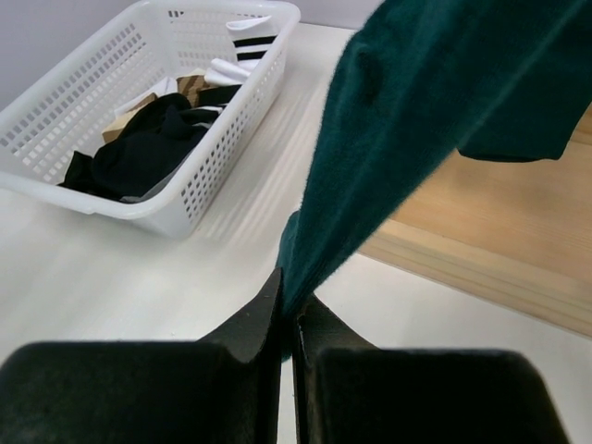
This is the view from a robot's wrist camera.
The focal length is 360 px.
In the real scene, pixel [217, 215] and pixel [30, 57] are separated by 45 cm, point to point.
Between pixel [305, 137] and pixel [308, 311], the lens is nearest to pixel [308, 311].
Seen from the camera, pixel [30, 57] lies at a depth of 57 cm.
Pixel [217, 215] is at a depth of 41 cm.
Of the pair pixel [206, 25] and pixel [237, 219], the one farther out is pixel [206, 25].
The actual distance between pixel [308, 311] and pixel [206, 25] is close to 52 cm.
